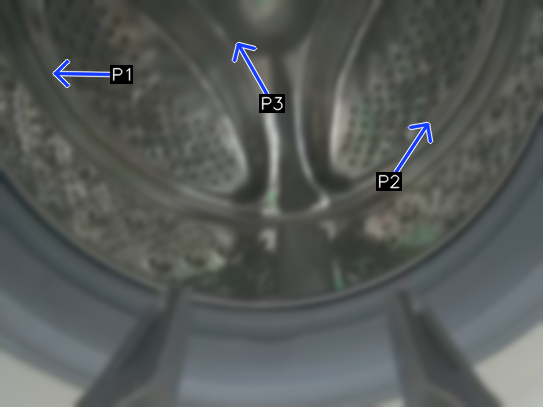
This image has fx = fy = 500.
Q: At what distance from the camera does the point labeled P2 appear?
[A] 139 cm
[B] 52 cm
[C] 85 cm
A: [B] 52 cm
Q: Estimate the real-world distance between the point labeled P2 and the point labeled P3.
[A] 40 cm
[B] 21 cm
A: [B] 21 cm
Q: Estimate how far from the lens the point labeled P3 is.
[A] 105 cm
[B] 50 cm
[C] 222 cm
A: [B] 50 cm
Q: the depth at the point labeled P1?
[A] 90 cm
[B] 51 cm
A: [B] 51 cm
